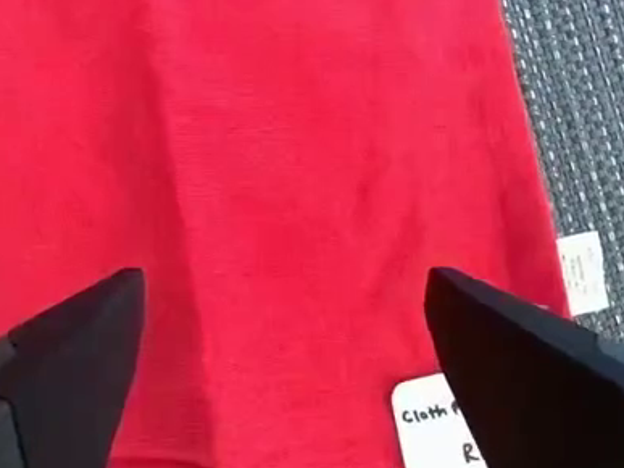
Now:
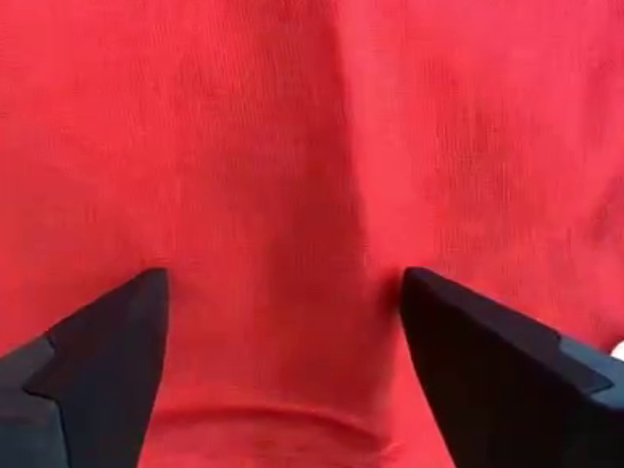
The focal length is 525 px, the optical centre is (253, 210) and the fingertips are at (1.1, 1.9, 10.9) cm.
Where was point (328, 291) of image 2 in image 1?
[175, 363]
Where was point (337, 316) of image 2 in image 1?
[184, 382]
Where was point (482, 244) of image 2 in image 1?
[294, 316]
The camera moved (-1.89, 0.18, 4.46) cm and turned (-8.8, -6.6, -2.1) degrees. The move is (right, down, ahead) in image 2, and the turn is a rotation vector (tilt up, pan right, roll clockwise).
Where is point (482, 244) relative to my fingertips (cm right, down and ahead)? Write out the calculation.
Match in image 1: (294, 316)
Lens distortion: small
Corrected for the turn = (294, 316) rotated by (8.8, 6.6, 2.1) degrees = (352, 237)
Disparity in x = 352 - 482 = -130 px
Pixels from centre = 352 - 253 = 99 px
Depth = (focal length * move right - pixels from centre * move ahead) / disparity = (525 * (-1.89) - 99 * 4.46) / (-130) = (-992.25 - 441.54) / (-130) = -1433.79 / (-130) = 11.0 cm
Right of the camera = (x - centre x) * depth / focal length = (482 - 253) * 11.0 / 525 = 4.8 cm
Down from the camera = (y - centre y) * depth / focal length = (244 - 210) * 11.0 / 525 = 0.7 cm
From the fingertips = (right, down, depth) - fingertips = (4.8, 0.7, 11.0) - (1.1, 1.9, 10.9) = (3.7, -1.2, 0.1) cm
Is that point where the fingertips would close? maybe
